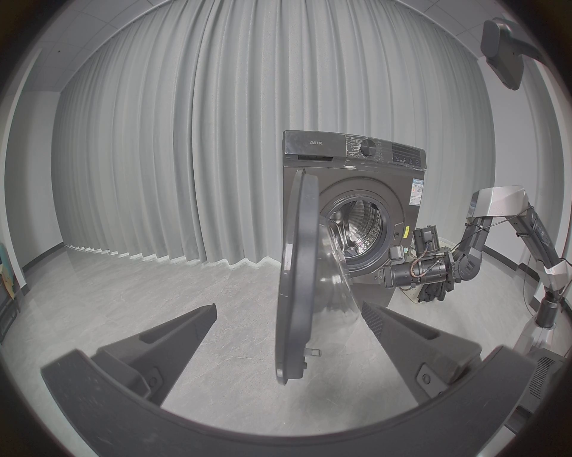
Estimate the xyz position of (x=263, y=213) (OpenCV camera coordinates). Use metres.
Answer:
(-0.165, -0.112, 1.118)

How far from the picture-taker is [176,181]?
0.954m

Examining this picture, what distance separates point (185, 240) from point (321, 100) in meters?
1.457

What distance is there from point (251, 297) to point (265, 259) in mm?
401

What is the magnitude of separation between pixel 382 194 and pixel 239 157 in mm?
879

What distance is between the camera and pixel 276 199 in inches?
41.58

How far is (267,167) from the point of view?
0.996 metres

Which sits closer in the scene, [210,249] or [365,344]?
[365,344]

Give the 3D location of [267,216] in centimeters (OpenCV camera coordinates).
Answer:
(-13.6, -9.0, 111.6)

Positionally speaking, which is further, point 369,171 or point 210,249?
point 210,249

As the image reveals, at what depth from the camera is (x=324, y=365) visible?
0.486 metres

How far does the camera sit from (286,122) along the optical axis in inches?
35.66

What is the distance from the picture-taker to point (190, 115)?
0.805 metres

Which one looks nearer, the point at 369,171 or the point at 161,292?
the point at 369,171

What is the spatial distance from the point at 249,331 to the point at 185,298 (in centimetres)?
47.9

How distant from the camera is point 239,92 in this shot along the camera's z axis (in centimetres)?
79.9

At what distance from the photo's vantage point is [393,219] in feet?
1.854

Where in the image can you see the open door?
(295,274)

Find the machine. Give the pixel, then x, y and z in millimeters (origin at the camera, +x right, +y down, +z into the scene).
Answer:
(357, 191), at (265, -138, 532)
